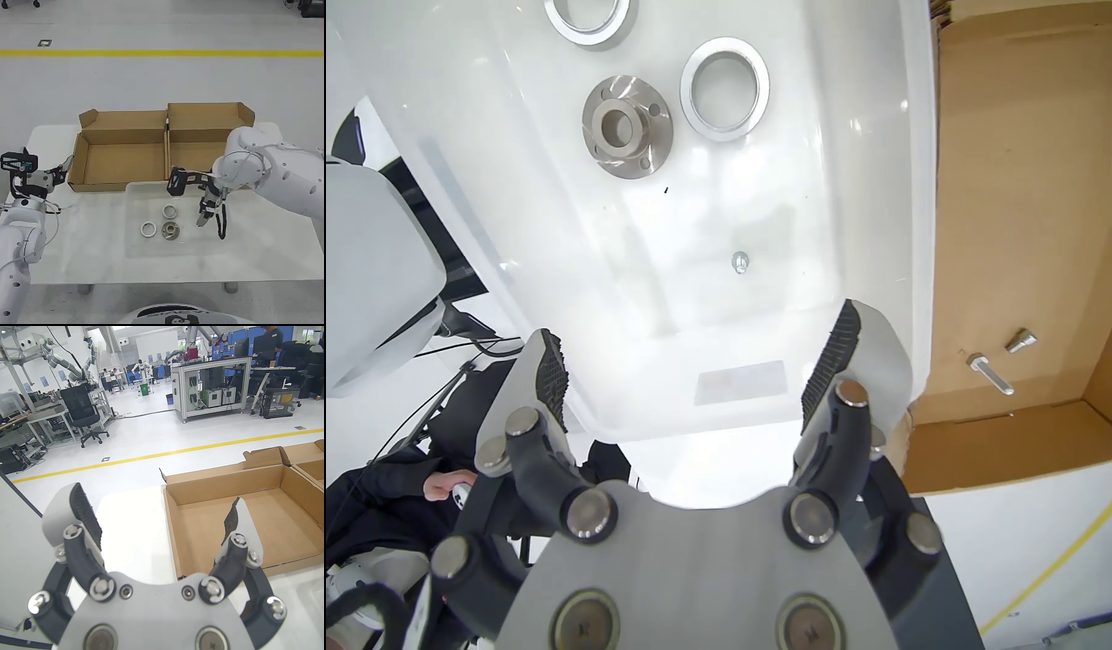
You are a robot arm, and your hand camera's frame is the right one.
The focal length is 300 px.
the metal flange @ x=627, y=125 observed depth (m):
0.167
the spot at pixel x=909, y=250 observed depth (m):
0.116
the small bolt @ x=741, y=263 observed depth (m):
0.213
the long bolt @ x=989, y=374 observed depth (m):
0.218
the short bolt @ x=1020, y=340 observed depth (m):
0.216
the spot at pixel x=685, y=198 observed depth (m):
0.202
